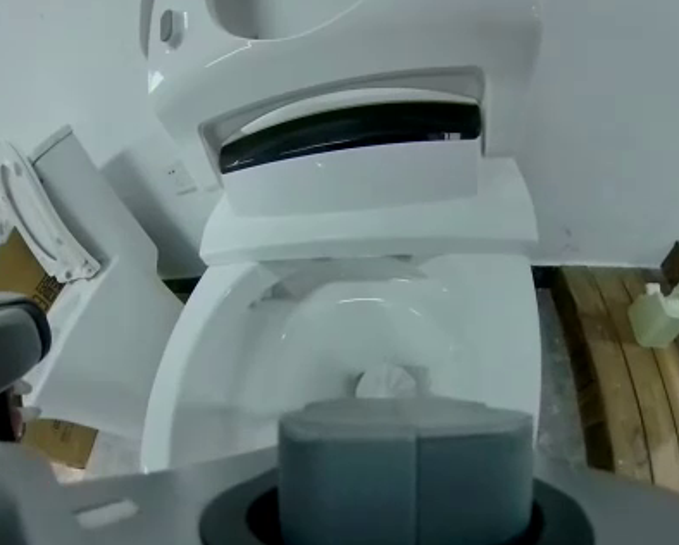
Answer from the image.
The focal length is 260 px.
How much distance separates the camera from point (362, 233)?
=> 10.4 inches.
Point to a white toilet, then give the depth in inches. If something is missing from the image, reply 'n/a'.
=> (359, 332), 15.6 inches
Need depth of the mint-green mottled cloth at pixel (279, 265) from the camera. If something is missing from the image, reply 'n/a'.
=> n/a
